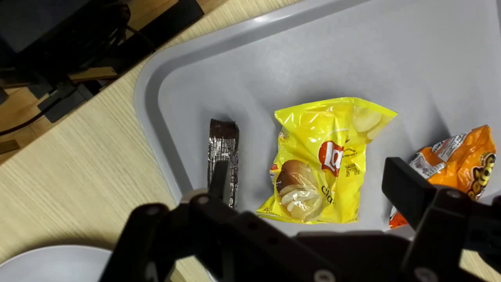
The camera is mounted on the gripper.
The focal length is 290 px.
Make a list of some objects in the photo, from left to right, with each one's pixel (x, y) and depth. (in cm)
1. white plate: [60, 263], 33.6 cm
2. brown chocolate bar: [224, 136], 28.4 cm
3. yellow chip bag: [318, 170], 28.1 cm
4. gray tray: [435, 64], 31.4 cm
5. orange snack bag: [465, 162], 28.3 cm

